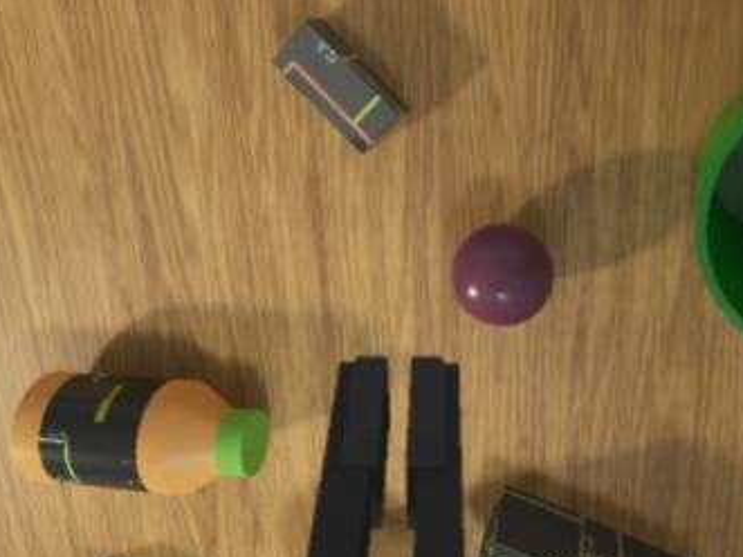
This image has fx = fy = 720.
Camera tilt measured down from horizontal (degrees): 63
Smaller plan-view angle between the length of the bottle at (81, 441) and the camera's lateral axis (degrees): 4
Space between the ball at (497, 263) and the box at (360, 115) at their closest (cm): 5.3
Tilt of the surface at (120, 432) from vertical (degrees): 56
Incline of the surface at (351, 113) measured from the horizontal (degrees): 0
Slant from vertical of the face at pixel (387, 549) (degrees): 2
